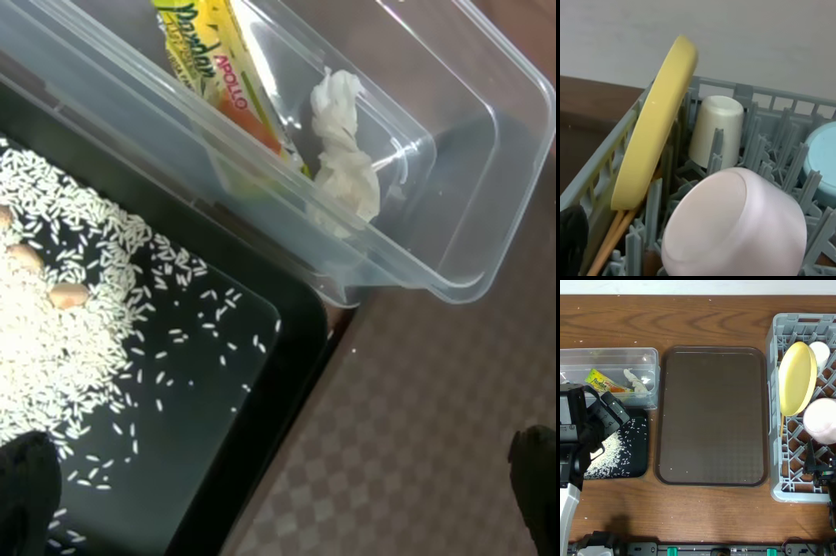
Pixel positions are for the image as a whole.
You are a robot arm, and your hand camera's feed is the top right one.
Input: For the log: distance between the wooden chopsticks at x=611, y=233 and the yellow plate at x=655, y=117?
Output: My estimate is 136 millimetres.
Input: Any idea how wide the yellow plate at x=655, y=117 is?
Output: Around 24 millimetres, I'd say.
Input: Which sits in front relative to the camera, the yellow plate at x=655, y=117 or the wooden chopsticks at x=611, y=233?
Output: The yellow plate, it seems.
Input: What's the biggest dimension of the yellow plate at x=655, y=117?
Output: Approximately 149 millimetres.
